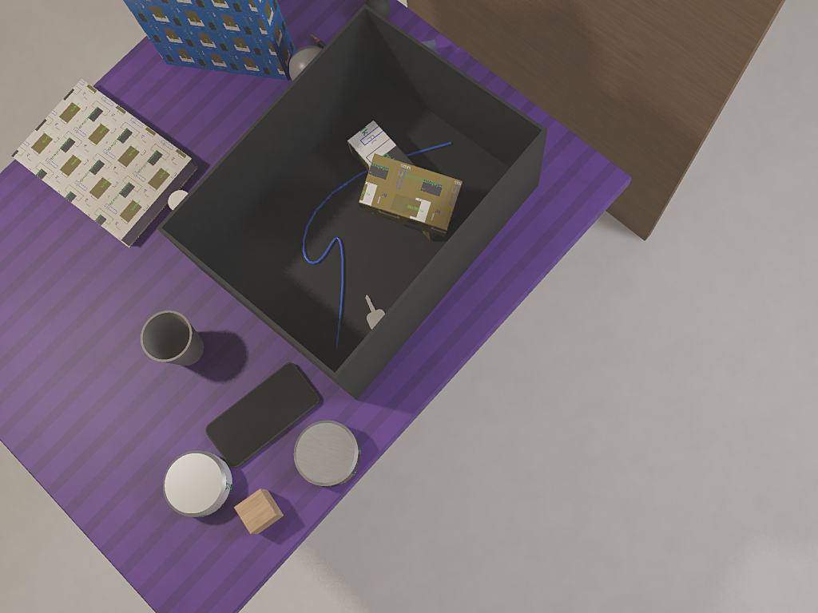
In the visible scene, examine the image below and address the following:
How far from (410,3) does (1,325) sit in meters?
1.153

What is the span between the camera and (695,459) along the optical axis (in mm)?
1800

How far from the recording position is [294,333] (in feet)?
3.737

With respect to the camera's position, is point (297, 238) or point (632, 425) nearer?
point (297, 238)

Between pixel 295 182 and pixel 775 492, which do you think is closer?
pixel 295 182

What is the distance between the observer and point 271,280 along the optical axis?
3.814ft

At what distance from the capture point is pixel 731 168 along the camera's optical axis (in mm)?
1970

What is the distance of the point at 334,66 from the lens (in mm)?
1106

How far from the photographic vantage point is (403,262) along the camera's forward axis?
1152mm

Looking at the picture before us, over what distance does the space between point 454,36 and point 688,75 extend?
2.157ft

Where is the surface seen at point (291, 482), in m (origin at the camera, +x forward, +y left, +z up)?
(1.088, 0.156, -0.235)

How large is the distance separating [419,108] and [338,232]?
225 mm

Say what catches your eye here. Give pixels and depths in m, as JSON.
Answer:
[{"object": "box", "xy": [410, 195], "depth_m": 1.040}, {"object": "cup", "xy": [171, 339], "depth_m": 1.143}]

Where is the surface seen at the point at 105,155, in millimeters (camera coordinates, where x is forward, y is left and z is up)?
(1206, 447, 223)

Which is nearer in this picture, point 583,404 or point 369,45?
point 369,45

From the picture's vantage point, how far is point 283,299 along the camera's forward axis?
115.3cm

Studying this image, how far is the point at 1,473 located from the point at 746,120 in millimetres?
1978

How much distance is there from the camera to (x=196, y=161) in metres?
1.225
